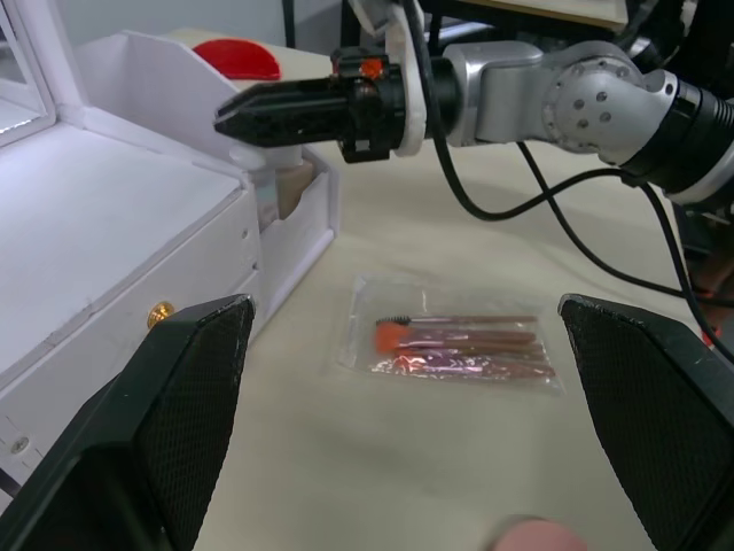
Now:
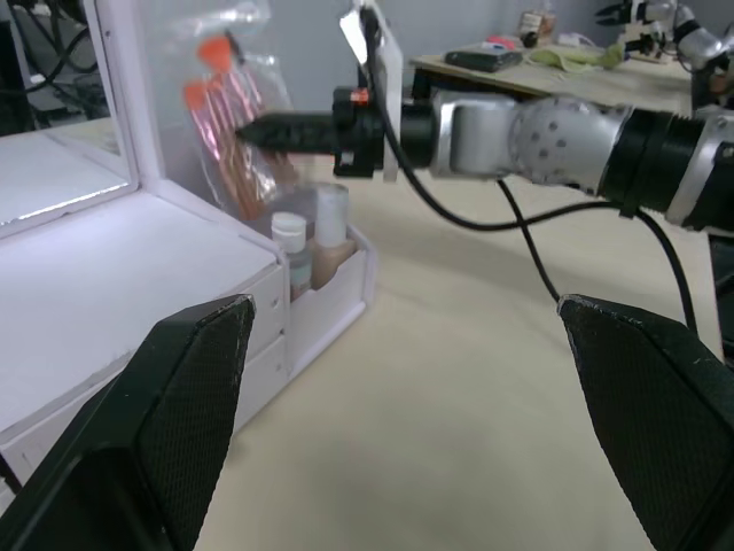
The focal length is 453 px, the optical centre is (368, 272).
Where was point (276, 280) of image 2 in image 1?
[243, 208]
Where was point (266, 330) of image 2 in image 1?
[239, 265]
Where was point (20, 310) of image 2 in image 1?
out of view
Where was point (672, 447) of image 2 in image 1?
on the gripper
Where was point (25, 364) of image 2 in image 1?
out of view
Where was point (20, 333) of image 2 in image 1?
out of view
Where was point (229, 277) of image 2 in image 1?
[191, 209]
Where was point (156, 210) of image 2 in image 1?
[86, 145]
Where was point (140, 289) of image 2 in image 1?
[87, 234]
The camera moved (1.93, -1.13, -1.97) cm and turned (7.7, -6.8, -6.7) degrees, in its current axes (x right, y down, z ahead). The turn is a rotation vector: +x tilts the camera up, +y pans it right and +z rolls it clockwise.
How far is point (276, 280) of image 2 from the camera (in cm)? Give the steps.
Match in image 1: (243, 208)
Lens distortion: small
With the camera's turn undone = (243, 208) rotated by (-7.7, 6.8, 6.7) degrees = (305, 260)
Parallax in x = 305 - 276 = 29 px
Pixels from centre = 305 - 368 = -63 px
Depth = (focal length × move right - pixels from centre × move ahead) / parallax = (453 × 1.93 - (-63) × (-1.97)) / 29 = (874.29 - 124.11) / 29 = 750.18 / 29 = 25.9 cm
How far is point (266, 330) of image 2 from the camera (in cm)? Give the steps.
Match in image 1: (239, 265)
Lens distortion: small
With the camera's turn undone = (239, 265) rotated by (-7.7, 6.8, 6.7) degrees = (293, 314)
Parallax in x = 293 - 266 = 27 px
Pixels from centre = 293 - 368 = -75 px
Depth = (focal length × move right - pixels from centre × move ahead) / parallax = (453 × 1.93 - (-75) × (-1.97)) / 27 = (874.29 - 147.75) / 27 = 726.54 / 27 = 26.9 cm
